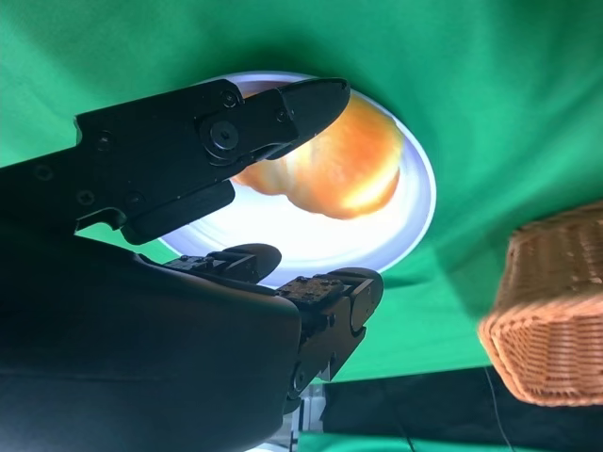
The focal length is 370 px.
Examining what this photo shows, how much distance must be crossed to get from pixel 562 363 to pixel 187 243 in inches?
13.20

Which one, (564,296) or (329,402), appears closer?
(564,296)

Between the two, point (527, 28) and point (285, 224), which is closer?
point (527, 28)

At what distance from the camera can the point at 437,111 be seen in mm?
196

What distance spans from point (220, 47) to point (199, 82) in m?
0.021

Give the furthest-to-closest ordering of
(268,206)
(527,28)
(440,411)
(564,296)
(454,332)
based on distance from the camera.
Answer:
(440,411) > (454,332) > (268,206) > (564,296) > (527,28)

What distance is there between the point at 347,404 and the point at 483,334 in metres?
0.623

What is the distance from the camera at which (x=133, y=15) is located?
169 mm

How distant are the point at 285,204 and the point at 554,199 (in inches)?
6.98

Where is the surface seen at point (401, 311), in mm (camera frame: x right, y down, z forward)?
(93, 85, 360)

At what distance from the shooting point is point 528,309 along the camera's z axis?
20.5 cm

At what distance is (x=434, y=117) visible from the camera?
199 millimetres

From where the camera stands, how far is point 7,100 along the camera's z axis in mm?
208

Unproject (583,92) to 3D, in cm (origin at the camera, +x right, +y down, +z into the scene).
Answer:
(13.9, -6.7, 18.2)

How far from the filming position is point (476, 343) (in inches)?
15.73

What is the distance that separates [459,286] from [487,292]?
0.028m

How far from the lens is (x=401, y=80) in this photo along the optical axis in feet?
0.604

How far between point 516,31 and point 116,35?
18.8 cm

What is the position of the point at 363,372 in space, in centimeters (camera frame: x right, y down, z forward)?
(7.6, 20.2, 49.8)

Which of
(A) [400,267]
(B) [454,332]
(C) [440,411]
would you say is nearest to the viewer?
(A) [400,267]

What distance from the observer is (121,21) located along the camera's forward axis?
0.171m

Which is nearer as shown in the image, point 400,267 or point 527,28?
point 527,28

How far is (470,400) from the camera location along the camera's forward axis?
696 millimetres
